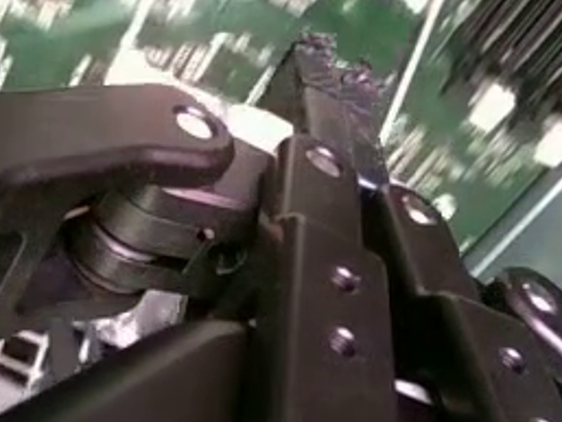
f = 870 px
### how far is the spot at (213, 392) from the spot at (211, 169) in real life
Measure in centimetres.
3.8

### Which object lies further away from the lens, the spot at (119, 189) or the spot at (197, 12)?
spot at (197, 12)

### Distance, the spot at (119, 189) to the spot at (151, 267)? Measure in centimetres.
1.3

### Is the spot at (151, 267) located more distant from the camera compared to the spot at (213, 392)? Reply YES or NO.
YES

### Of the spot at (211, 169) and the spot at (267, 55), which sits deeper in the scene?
spot at (267, 55)

